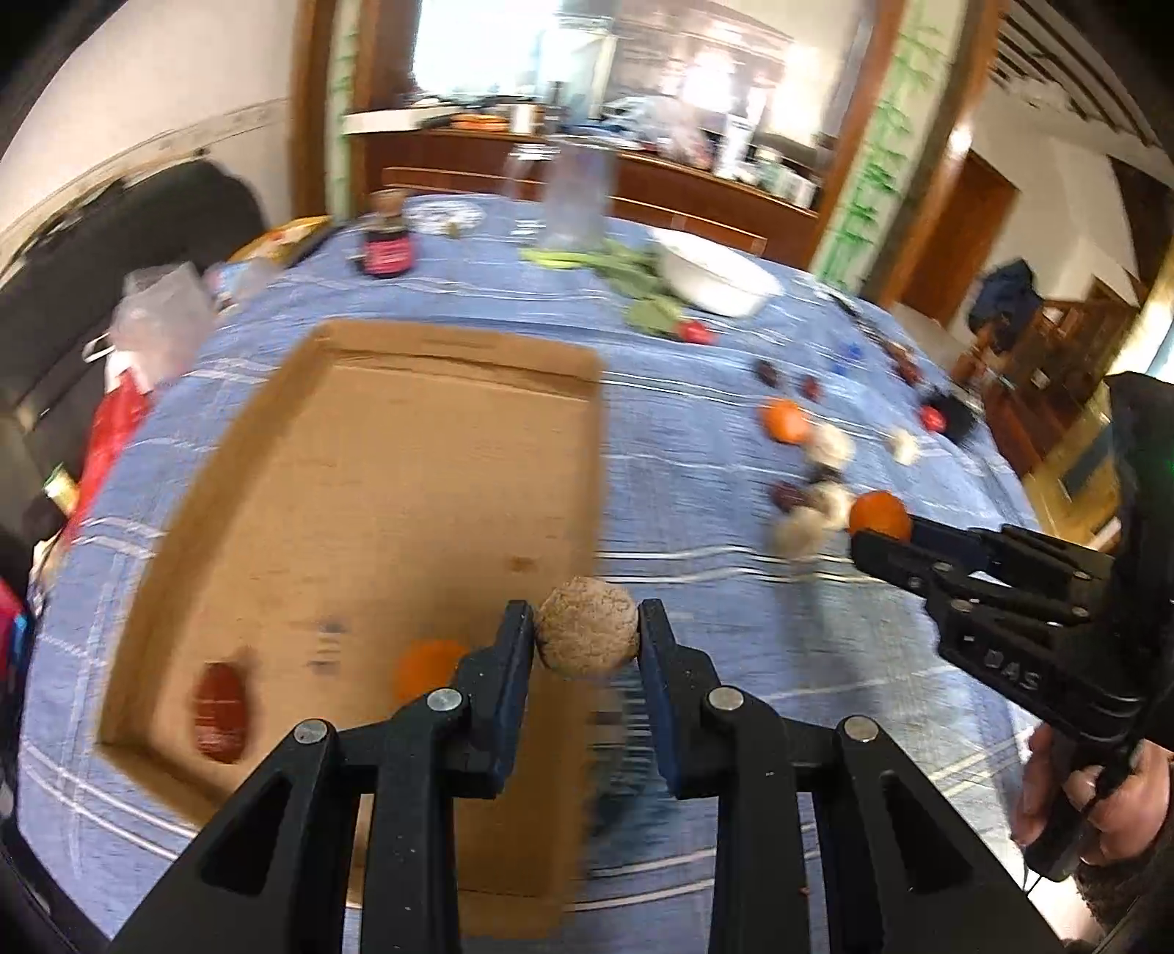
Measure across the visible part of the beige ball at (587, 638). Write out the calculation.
Actual size ~ 2.6 cm
Endpoints: (587, 577), (587, 675)
Size in pixels = 675 - 577 = 98 px
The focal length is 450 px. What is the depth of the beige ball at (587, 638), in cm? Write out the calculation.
Depth = focal length * actual size / size in pixels = 450 * 2.6 / 98 = 11.9 cm
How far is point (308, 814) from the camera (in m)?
0.04
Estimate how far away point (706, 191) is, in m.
0.81
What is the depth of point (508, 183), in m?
0.39
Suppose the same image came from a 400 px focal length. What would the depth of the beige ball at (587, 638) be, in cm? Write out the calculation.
Depth = focal length * actual size / size in pixels = 400 * 2.6 / 98 = 10.6 cm
